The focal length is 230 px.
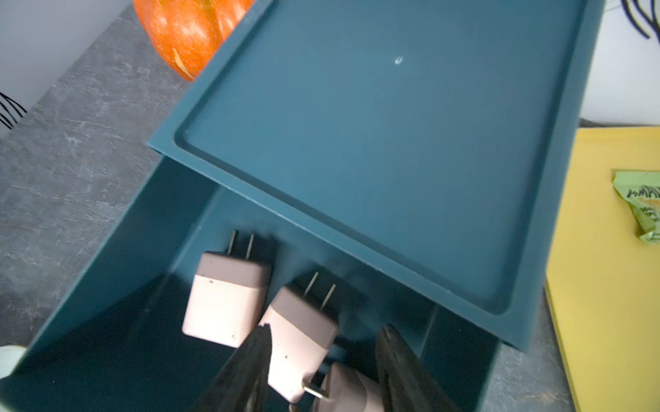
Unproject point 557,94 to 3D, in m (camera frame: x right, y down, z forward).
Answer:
(0.120, -0.053, 0.118)

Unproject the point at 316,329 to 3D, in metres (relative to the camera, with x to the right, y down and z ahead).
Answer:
(-0.004, 0.065, 0.130)

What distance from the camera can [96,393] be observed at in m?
0.114

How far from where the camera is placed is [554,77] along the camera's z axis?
121mm

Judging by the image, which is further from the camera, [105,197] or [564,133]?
[105,197]

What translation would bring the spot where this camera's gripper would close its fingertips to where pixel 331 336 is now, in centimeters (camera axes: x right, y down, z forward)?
(0.4, 1.8, 3.4)

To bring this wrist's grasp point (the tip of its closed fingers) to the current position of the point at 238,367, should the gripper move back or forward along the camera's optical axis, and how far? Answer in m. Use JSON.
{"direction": "back", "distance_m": 0.025}

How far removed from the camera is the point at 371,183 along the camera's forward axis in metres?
0.109

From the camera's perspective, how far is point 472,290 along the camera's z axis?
0.094 metres

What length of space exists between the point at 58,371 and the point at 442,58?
0.248m

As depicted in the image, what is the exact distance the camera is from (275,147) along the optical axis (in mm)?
115

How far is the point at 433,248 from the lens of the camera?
0.328 feet

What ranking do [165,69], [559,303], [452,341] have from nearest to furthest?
[452,341]
[559,303]
[165,69]

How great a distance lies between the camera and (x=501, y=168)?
10.9 centimetres

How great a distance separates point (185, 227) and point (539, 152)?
212mm

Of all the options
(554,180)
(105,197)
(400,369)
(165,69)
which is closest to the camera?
(400,369)

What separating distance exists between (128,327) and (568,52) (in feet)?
1.001

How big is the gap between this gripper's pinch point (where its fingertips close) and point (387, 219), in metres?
0.054

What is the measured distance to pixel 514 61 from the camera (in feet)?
0.409

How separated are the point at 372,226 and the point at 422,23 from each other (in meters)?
0.116

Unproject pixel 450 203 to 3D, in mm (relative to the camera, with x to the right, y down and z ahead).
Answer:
(58, -1, 105)

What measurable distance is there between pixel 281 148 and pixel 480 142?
0.098m

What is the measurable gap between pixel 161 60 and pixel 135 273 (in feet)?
1.417

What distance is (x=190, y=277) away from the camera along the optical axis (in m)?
0.166

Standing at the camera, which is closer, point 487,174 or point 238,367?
point 238,367

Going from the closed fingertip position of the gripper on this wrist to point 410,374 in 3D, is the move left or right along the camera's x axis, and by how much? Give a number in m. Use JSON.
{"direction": "right", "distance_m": 0.025}

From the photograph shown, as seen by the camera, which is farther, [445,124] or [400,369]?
[445,124]
